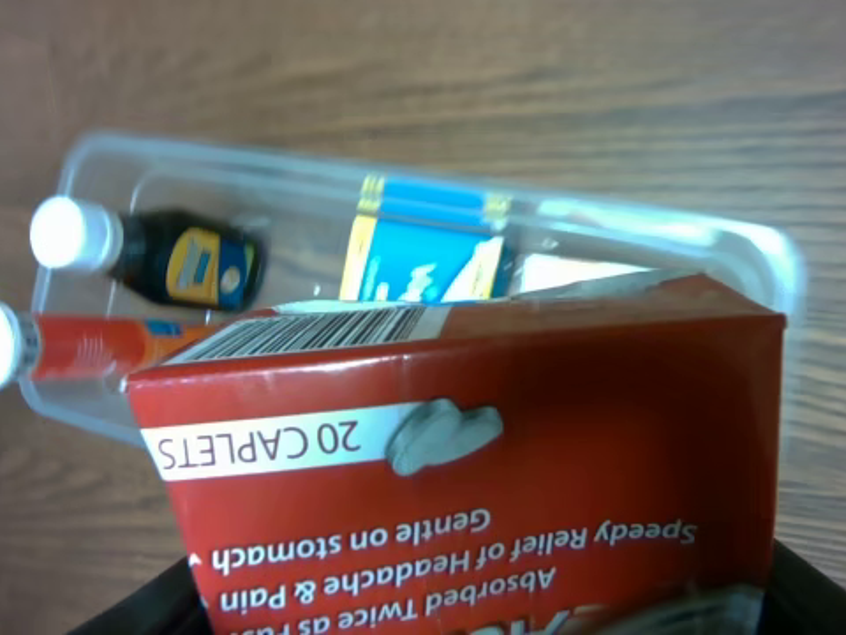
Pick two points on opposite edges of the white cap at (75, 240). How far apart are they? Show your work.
Physical size ≈ 3.0 cm
Opposite edges: (73, 269), (79, 201)
Apparent size = sqrt((79 - 73)^2 + (269 - 201)^2) = 68 px
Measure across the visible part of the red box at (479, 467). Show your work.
Physical size ≈ 6.6 cm
Opposite edges: (172, 496), (777, 440)
Apparent size = sqrt((777 - 172)^2 + (496 - 440)^2) = 608 px
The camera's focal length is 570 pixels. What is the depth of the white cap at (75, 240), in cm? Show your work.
Distance from the camera = focal length * physical size / apparent size = 570 * 3.0 / 68 = 25.1 cm
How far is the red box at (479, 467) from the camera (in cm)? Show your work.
Distance from the camera = focal length * physical size / apparent size = 570 * 6.6 / 608 = 6.2 cm
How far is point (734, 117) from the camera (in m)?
0.288
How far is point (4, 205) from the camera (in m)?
0.406
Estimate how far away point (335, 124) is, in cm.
34.5
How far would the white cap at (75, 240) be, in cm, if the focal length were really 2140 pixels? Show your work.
Distance from the camera = focal length * physical size / apparent size = 2140 * 3.0 / 68 = 94.4 cm
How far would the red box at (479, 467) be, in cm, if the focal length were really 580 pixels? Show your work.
Distance from the camera = focal length * physical size / apparent size = 580 * 6.6 / 608 = 6.3 cm
